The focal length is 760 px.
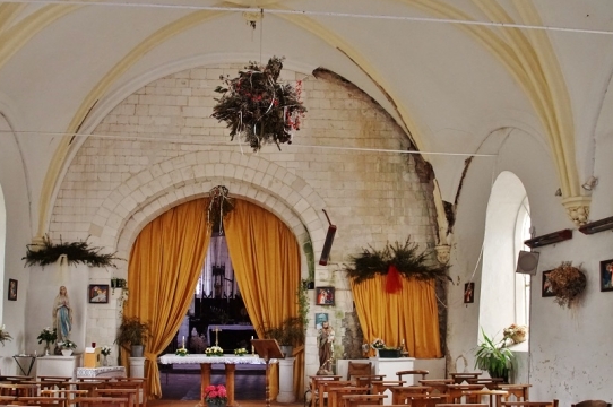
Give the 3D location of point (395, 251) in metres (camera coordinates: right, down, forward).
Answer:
(1.58, 0.86, 13.63)

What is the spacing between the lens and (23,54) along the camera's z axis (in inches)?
414

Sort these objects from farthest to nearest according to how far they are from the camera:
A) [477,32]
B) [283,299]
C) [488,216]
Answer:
[283,299] → [488,216] → [477,32]

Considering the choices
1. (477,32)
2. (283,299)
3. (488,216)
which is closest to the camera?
(477,32)

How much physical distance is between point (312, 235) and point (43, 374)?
515 cm

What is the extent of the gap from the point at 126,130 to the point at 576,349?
8.50 metres

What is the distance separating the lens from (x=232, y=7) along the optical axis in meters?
12.2

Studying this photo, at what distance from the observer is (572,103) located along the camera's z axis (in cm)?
895

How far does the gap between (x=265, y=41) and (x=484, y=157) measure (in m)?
4.37

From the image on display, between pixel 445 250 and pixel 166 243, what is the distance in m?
5.19

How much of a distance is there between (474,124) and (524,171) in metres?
1.52

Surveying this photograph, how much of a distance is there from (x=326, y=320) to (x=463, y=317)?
2.35 metres

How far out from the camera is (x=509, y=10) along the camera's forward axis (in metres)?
8.90

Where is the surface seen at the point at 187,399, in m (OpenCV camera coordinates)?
(-2.16, 3.55, 13.62)

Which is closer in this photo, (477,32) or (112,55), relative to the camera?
(477,32)

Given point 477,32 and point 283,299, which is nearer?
point 477,32

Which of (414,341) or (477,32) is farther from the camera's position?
(414,341)

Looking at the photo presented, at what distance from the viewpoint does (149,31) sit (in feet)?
40.9

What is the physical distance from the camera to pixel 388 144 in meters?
14.1

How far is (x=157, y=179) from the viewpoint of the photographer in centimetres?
1363

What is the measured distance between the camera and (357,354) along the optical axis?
528 inches

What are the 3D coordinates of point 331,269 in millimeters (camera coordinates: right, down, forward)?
(452, 1181, 13605)

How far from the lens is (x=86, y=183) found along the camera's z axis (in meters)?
13.5
